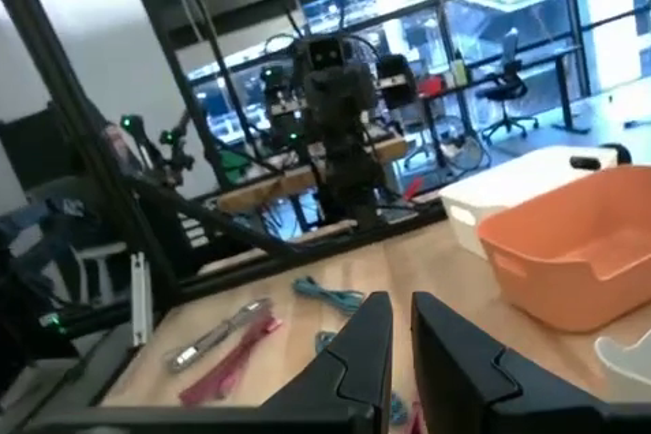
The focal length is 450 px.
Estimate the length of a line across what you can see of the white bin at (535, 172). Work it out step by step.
Real span ≈ 22.1 cm
Edges: (452, 229), (611, 149)
Apparent span = √((611 - 452)² + (229 - 149)²) = 178 px
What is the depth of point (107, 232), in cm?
75.0
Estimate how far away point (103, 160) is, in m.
0.663
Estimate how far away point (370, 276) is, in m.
0.619
